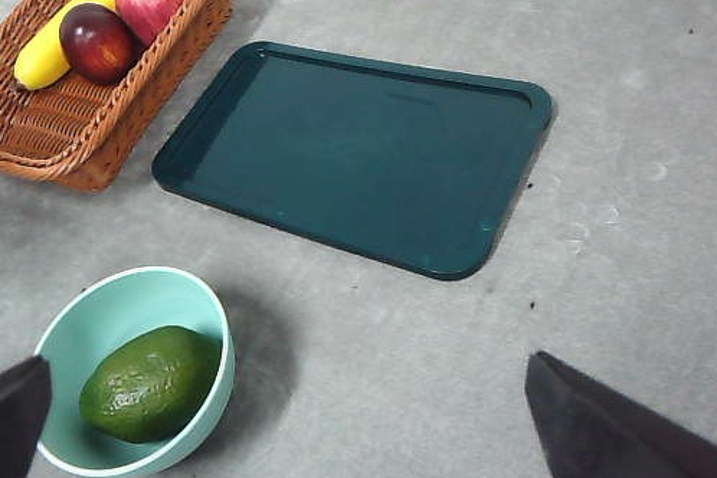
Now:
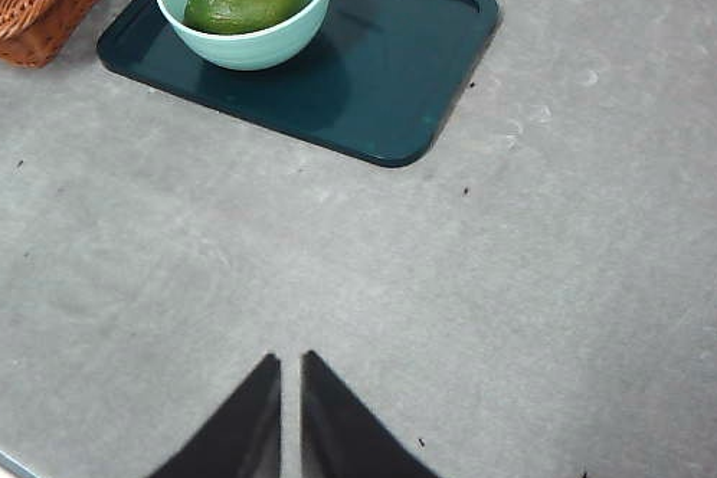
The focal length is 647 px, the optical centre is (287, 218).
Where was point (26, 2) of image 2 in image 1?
[83, 137]
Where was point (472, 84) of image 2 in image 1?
[530, 184]
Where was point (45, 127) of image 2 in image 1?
[105, 252]
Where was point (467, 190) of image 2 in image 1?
[533, 304]
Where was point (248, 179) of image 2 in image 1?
[302, 299]
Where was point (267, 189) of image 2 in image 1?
[321, 309]
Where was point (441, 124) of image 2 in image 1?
[499, 231]
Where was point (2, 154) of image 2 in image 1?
[66, 282]
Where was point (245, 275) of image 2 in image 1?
[303, 406]
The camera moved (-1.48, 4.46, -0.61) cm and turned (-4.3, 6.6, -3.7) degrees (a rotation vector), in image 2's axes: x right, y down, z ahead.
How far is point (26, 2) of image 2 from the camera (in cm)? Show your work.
In image 1: (83, 137)
Lens distortion: small
With the camera's turn undone = (83, 137) rotated by (4.3, -6.6, 3.7) degrees = (2, 66)
Shift in y = 66 - 2 = 64 px
Pixels from centre = 66 - 218 = -152 px
Depth = (focal length × move down - pixels from centre × move ahead) / shift = (647 × 4.46 - (-152) × (-0.61)) / 64 = (2885.62 - 92.72) / 64 = 2792.9 / 64 = 43.6 cm
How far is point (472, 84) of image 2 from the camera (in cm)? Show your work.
In image 1: (530, 184)
Lens distortion: small
With the camera's turn undone = (530, 184) rotated by (4.3, -6.6, 3.7) degrees = (452, 150)
Shift in y = 150 - 84 = 66 px
Pixels from centre = 150 - 218 = -68 px
Depth = (focal length × move down - pixels from centre × move ahead) / shift = (647 × 4.46 - (-68) × (-0.61)) / 66 = (2885.62 - 41.48) / 66 = 2844.14 / 66 = 43.1 cm
